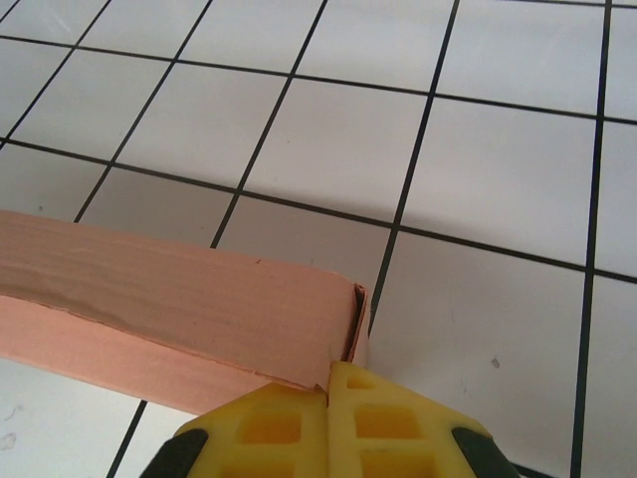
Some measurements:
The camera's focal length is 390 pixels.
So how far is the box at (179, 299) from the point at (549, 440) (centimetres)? Looks like 17.0 cm.
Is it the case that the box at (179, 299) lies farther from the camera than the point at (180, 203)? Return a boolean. False
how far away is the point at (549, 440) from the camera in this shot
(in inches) Around 6.7 in.
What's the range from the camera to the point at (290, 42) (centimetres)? Roughly 29.7 cm from the viewpoint.
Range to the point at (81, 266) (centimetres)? I'd estimate 11.0 cm.
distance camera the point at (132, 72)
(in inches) Around 12.1 in.
